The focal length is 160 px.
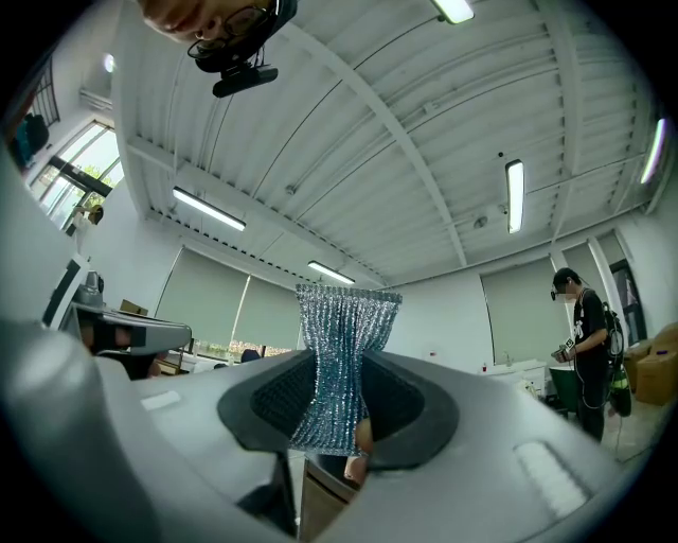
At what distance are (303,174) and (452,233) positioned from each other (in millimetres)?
2115

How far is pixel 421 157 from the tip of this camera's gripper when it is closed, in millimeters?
1674

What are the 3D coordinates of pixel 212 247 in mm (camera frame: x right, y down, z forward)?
(-2755, -531, 2908)

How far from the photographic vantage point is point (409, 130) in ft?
3.566

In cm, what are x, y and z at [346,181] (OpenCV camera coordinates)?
(8.0, -102.7, 167.8)

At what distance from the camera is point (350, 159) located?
4.696 ft

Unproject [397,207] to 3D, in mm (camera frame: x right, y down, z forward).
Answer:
(749, -840, 1925)

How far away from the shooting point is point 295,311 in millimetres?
4280

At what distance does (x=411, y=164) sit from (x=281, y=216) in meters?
1.822

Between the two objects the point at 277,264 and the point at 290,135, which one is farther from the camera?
the point at 277,264

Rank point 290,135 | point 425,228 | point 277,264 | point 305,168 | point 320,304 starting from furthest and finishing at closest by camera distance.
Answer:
point 277,264
point 425,228
point 305,168
point 290,135
point 320,304

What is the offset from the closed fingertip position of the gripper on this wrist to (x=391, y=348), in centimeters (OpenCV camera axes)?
(115.1, 164.0, 316.9)

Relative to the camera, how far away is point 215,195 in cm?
164.5

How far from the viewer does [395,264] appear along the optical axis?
3.259 m

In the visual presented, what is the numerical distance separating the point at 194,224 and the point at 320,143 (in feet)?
9.868

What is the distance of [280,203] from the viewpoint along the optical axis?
79.80 inches

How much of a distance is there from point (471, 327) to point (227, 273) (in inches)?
202.66

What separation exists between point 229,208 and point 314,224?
1.392 meters

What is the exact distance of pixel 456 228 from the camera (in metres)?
2.090

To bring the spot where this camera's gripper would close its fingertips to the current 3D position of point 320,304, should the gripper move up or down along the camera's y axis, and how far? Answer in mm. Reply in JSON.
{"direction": "up", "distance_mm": 31}

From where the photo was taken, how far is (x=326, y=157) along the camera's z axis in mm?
1427

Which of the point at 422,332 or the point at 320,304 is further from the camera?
the point at 422,332

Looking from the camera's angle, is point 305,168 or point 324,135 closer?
point 324,135

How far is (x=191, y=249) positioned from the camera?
8.861 ft

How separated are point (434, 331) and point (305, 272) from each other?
10.582ft

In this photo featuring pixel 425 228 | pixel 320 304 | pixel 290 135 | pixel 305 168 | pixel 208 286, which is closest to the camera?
pixel 320 304

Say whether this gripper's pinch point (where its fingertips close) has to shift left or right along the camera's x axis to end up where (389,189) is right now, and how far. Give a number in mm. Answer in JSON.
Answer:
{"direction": "right", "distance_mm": 581}
